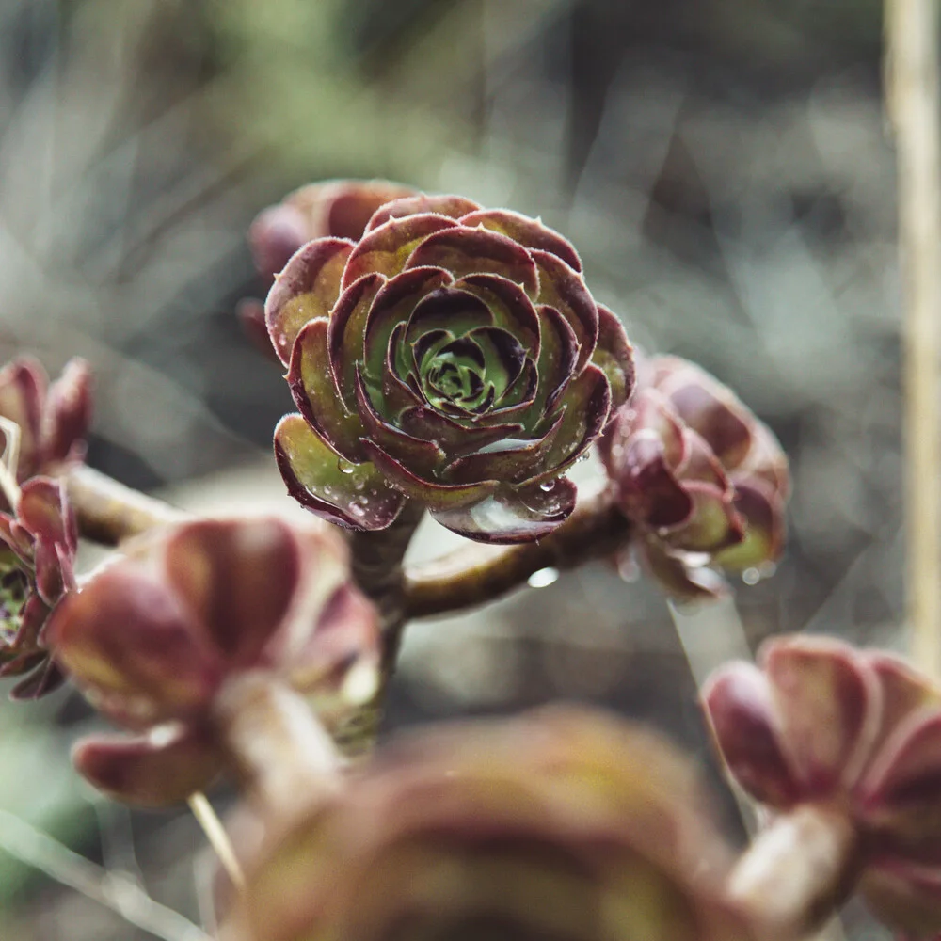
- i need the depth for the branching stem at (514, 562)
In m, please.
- Roughly 0.361 m.
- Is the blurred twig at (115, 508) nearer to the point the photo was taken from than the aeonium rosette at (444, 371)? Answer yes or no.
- no
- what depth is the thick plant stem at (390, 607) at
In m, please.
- That's 0.358 m.
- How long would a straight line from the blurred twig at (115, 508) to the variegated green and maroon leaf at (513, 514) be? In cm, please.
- Approximately 11.2 cm.
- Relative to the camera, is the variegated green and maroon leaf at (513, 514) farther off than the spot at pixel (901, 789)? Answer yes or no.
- no
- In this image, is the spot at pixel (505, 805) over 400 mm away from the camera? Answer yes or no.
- no
